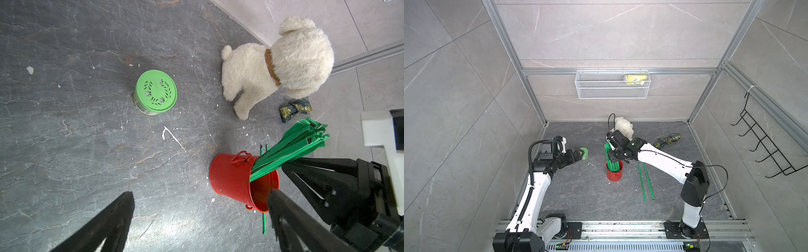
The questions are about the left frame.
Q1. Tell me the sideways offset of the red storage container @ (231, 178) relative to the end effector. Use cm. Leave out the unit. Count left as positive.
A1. -5.8

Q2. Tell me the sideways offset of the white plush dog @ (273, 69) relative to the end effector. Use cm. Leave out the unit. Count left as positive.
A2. -15.9

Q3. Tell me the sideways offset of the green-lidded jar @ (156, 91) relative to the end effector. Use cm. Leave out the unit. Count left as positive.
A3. +7.5

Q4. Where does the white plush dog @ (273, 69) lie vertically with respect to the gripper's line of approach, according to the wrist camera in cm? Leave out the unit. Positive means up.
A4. +4.1

